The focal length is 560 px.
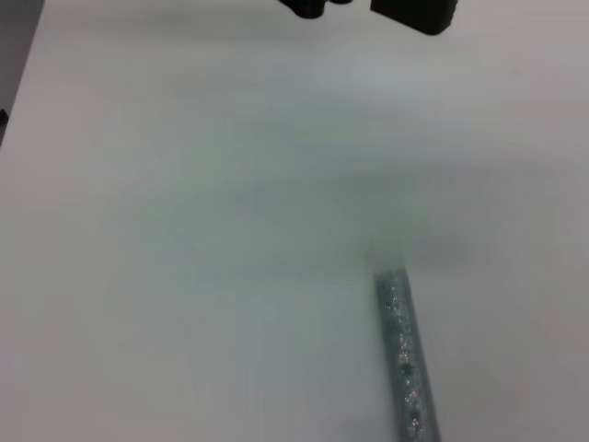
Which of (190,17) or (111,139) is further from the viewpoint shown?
(190,17)

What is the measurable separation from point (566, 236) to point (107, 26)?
29.8cm

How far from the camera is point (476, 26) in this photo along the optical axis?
0.345 m

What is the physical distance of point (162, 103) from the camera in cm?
31.7

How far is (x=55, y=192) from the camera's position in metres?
0.281

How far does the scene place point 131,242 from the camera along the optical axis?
261 mm

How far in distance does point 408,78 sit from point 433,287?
0.136m

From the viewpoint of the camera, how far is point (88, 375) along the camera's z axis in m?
0.224

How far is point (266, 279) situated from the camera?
246 mm

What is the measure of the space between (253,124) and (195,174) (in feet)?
0.146

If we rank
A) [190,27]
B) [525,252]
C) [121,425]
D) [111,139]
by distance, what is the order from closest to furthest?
1. [121,425]
2. [525,252]
3. [111,139]
4. [190,27]

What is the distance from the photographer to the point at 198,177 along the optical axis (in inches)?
11.14

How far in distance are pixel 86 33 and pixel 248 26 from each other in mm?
103

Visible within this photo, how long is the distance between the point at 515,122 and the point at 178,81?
0.190 metres

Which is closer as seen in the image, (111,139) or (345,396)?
(345,396)

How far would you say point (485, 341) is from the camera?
0.225 m

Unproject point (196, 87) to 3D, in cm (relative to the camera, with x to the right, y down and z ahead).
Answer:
(-6.0, -7.8, 32.4)

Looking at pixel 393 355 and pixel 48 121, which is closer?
pixel 393 355

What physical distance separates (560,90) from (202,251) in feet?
0.695

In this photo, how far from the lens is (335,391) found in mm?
215

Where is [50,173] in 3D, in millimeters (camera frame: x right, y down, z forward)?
(-129, -25, 289)

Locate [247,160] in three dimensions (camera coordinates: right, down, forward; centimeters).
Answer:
(-2.8, -3.2, 28.8)

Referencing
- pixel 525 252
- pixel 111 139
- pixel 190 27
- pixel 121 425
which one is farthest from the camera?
pixel 190 27
